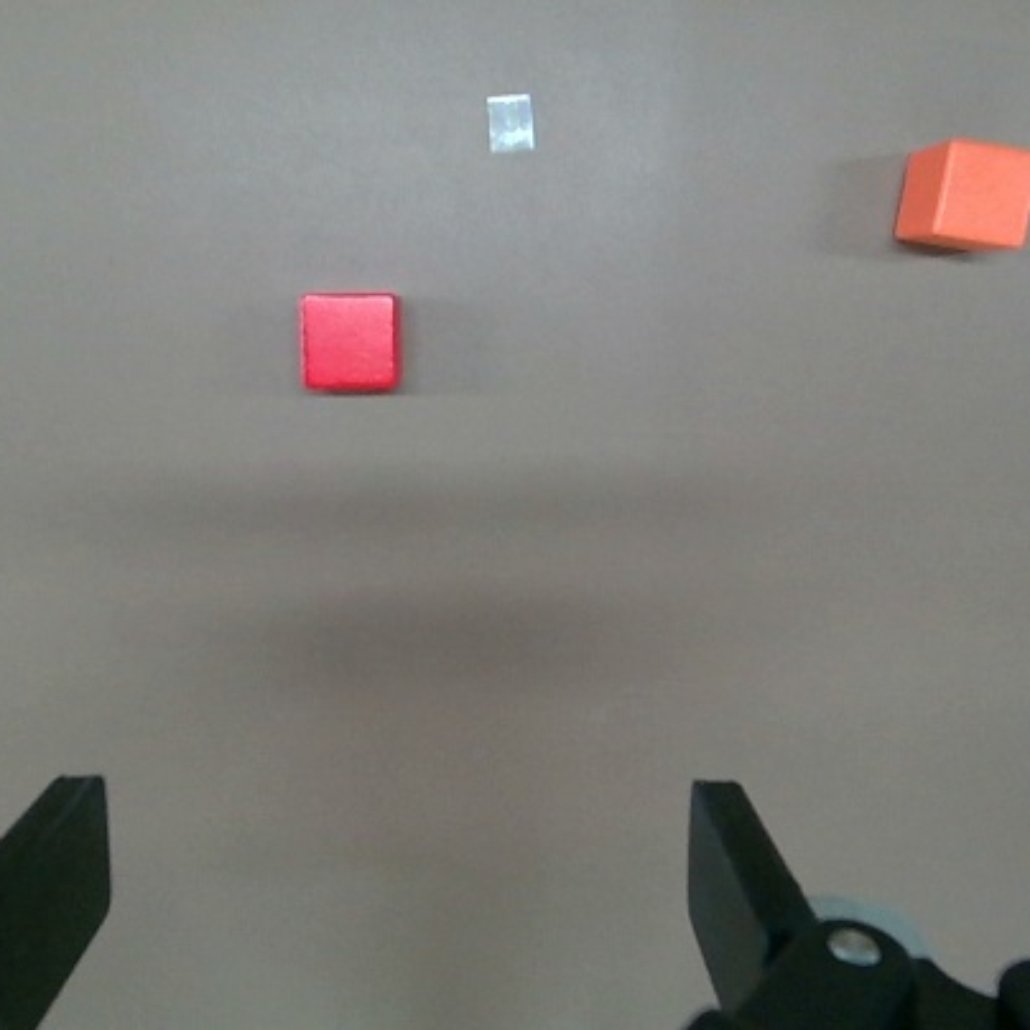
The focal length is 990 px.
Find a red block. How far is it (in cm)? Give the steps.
Location: (345, 330)
Endpoints: (349, 294), (349, 391)
Apparent size = 391 - 294 = 97 px
True size ≈ 5.0 cm
Distance from the camera = focal length * true size / apparent size = 990 * 5.0 / 97 = 51.0 cm
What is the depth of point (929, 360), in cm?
56.8
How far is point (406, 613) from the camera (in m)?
0.586
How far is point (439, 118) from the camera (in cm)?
54.1
